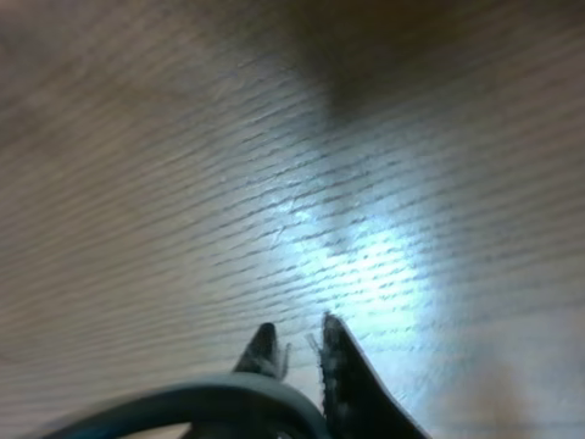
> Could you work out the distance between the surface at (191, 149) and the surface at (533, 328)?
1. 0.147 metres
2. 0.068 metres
1
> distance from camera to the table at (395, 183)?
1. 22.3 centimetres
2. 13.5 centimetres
2
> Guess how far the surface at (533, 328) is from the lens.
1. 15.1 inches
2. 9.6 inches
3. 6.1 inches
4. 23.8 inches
3
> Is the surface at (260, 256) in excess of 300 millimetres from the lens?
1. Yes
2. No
2
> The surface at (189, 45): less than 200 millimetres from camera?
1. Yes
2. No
1
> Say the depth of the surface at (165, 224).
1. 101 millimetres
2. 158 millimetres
2
